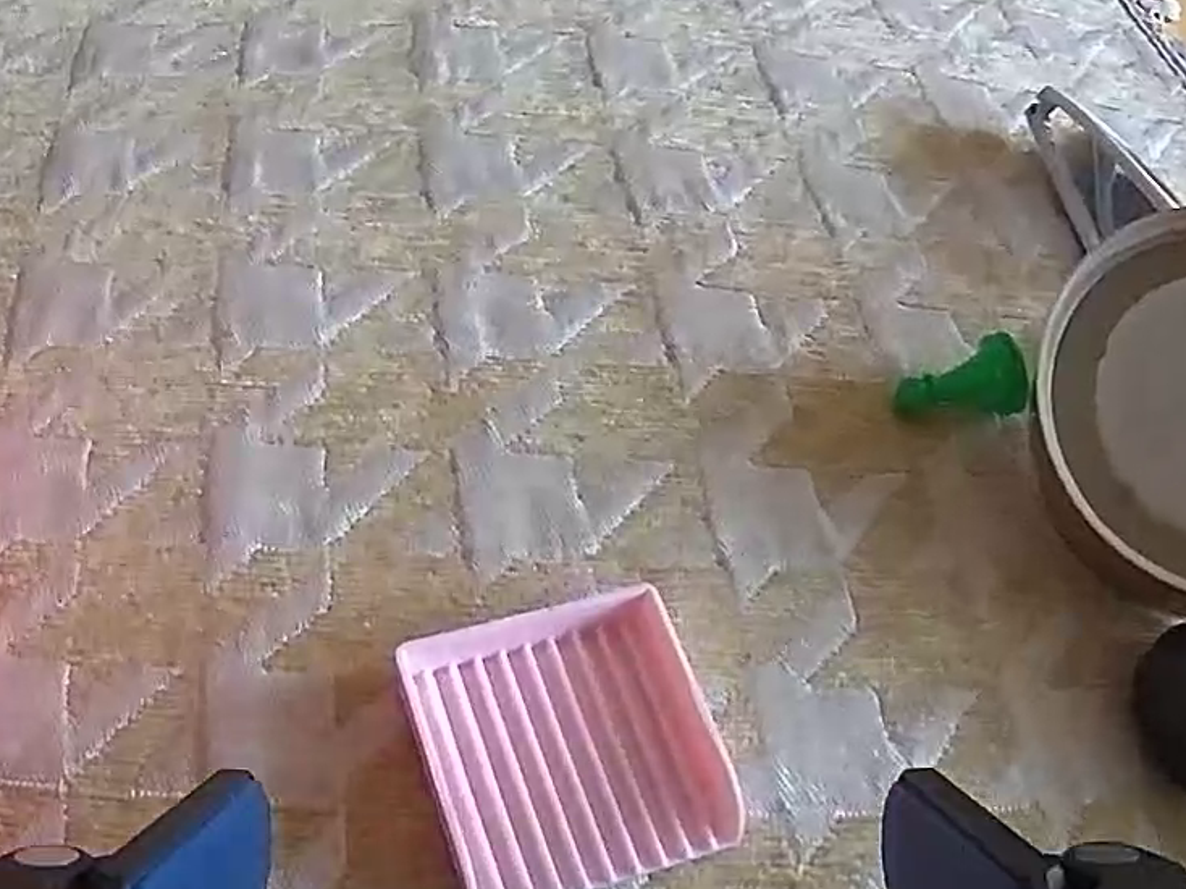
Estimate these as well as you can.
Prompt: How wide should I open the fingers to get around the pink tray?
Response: 4.3 cm

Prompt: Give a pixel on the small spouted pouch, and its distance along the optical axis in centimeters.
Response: Not visible

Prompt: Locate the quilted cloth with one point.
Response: column 335, row 104

